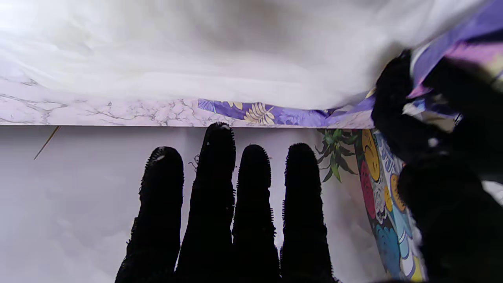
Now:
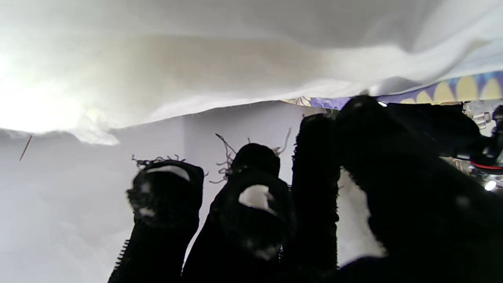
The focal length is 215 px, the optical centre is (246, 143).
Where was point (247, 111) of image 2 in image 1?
[246, 136]
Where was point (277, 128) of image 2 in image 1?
[274, 153]
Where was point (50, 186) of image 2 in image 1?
[56, 185]
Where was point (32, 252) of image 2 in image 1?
[25, 247]
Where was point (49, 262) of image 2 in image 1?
[39, 258]
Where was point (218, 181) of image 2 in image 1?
hidden
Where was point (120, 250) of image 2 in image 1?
[110, 255]
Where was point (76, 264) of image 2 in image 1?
[65, 263]
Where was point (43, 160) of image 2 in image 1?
[54, 161]
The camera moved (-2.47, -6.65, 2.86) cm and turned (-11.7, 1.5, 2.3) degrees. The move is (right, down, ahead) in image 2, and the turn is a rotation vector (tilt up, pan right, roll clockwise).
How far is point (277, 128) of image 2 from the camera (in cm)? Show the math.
Same point in image 1: (274, 153)
Lens distortion: small
With the camera's turn undone = (274, 153) rotated by (11.7, -1.5, -2.3) degrees = (268, 108)
Disparity in y = 108 - 128 = -20 px
Pixels from centre = 108 - 143 = -35 px
Depth = (focal length * move down - pixels from centre * move ahead) / disparity = (215 * (-6.65) - (-35) * 2.86) / (-20) = (-1429.75 - (-100.1)) / (-20) = -1329.65 / (-20) = 66.5 cm
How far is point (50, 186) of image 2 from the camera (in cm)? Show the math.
Same point in image 1: (56, 185)
Lens distortion: small
With the camera's turn undone = (56, 185) rotated by (11.7, -1.5, -2.3) degrees = (51, 149)
Disparity in y = 149 - 186 = -37 px
Pixels from centre = 149 - 143 = 6 px
Depth = (focal length * move down - pixels from centre * move ahead) / disparity = (215 * (-6.65) - 6 * 2.86) / (-37) = (-1429.75 - 17.16) / (-37) = -1446.91 / (-37) = 39.1 cm
